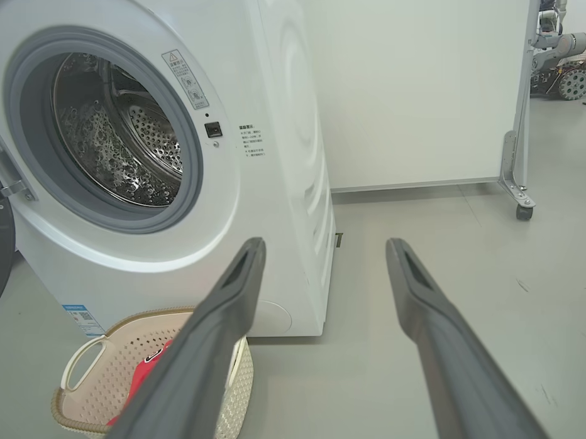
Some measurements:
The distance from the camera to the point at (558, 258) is 70.4cm.
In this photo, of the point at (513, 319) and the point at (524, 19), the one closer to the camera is the point at (513, 319).
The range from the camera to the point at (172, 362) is 6.2cm.
